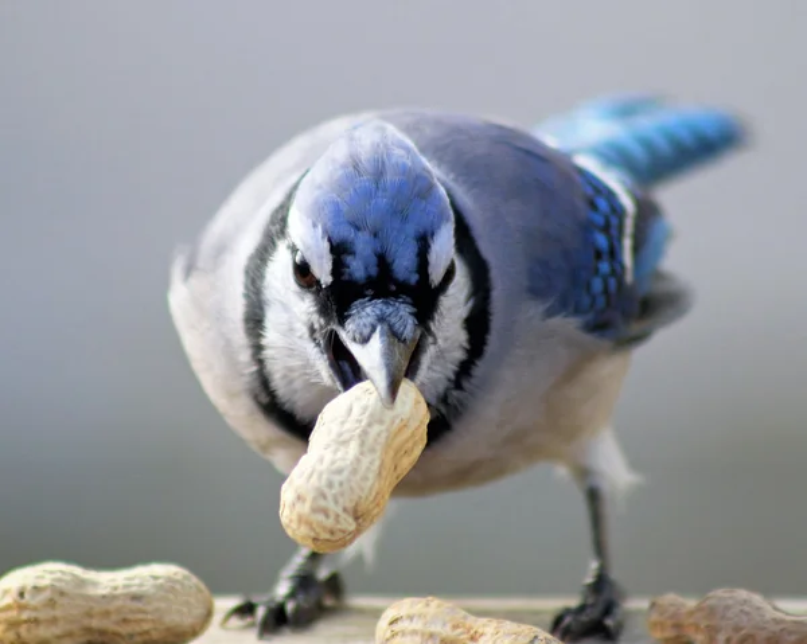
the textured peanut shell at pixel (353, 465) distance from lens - 17.2 inches.
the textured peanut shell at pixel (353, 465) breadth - 0.7 inches.
